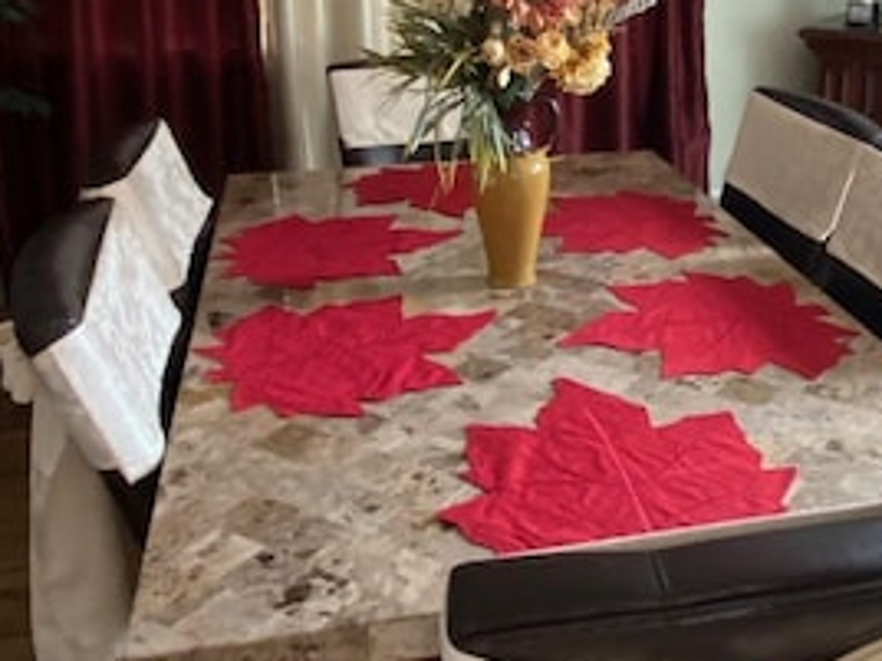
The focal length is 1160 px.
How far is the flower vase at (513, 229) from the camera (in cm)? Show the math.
Edges: (513, 153), (513, 291)
Actual size ≈ 23.5 cm
Size in pixels = 291 - 153 = 138 px
Depth = focal length · actual size / size in pixels = 1160 · 23.5 / 138 = 197.5 cm
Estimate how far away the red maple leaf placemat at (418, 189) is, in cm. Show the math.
Edges: (349, 190), (474, 184)
Actual size ≈ 27.9 cm
Size in pixels = √((474 - 349)² + (190 - 184)²) = 125 px
Depth = focal length · actual size / size in pixels = 1160 · 27.9 / 125 = 258.9 cm
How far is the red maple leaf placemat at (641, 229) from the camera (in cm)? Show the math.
Edges: (545, 220), (716, 229)
Actual size ≈ 35.0 cm
Size in pixels = √((716 - 545)² + (229 - 220)²) = 171 px
Depth = focal length · actual size / size in pixels = 1160 · 35.0 / 171 = 237.4 cm
